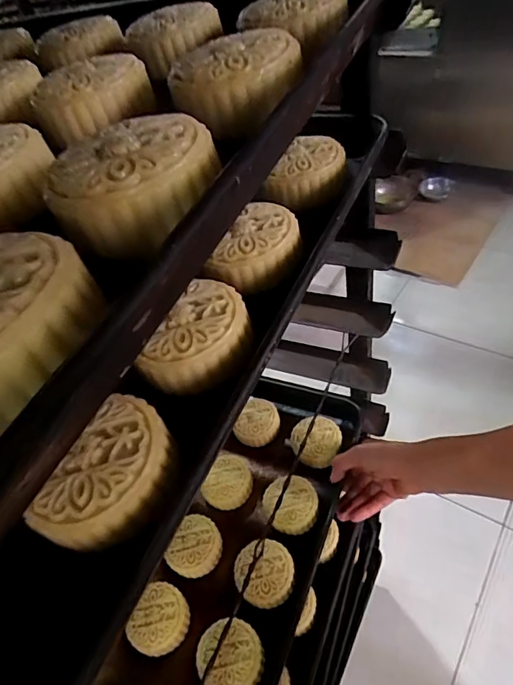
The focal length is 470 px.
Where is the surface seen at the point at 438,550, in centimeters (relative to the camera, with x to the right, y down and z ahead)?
(47.3, 54.0, 120.9)

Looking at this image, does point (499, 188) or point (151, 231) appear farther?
point (499, 188)

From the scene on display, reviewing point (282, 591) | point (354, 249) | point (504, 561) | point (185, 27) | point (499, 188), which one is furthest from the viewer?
point (499, 188)

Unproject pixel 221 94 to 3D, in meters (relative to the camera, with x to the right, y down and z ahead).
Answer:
(-0.016, -0.113, 0.213)

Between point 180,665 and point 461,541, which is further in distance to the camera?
point 461,541

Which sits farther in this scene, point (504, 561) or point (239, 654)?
point (504, 561)

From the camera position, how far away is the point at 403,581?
3.877ft

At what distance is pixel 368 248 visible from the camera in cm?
45.8

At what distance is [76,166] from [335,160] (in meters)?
0.215

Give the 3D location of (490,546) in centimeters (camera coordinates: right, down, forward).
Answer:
(60.2, 52.4, 119.8)

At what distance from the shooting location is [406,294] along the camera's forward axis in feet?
6.565

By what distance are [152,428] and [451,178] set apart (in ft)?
8.481

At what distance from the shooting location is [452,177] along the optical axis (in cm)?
240.5

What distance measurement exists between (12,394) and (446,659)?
51.82 inches

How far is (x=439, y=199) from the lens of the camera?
94.23 inches

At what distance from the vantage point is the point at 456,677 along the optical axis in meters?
1.065

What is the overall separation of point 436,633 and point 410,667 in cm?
10.1

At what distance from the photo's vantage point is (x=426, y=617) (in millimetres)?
1139

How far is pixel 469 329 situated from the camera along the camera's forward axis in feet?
6.981

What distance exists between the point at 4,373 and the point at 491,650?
1360 mm

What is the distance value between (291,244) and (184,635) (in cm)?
44.3

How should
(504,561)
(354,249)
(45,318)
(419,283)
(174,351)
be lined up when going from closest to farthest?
(45,318), (174,351), (354,249), (504,561), (419,283)

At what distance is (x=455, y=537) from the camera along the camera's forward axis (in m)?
1.216
